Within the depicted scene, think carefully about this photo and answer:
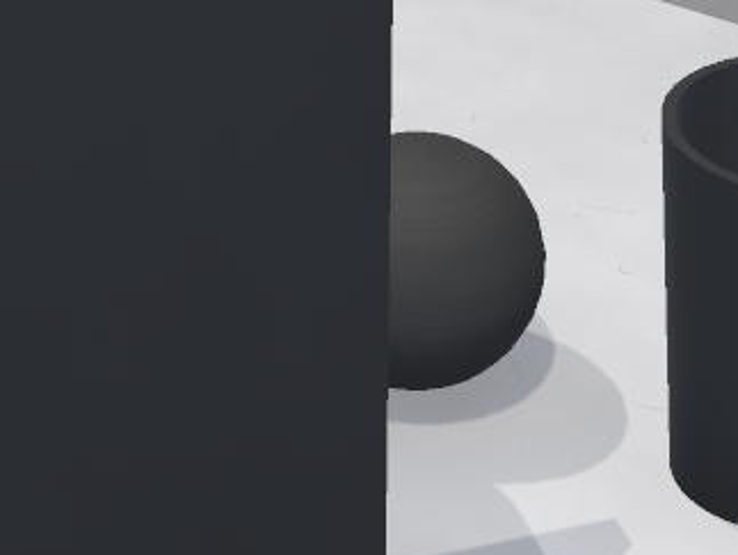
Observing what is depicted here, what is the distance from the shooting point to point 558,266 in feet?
1.892

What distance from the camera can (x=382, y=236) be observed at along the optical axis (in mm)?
313

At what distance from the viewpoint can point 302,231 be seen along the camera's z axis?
0.308 m

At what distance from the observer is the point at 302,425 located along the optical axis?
328 millimetres

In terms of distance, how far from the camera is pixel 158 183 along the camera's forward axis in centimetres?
29.5

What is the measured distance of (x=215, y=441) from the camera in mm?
324

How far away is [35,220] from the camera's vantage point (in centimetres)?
29.2

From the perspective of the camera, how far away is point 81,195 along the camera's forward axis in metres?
0.292

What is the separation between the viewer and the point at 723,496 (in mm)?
476
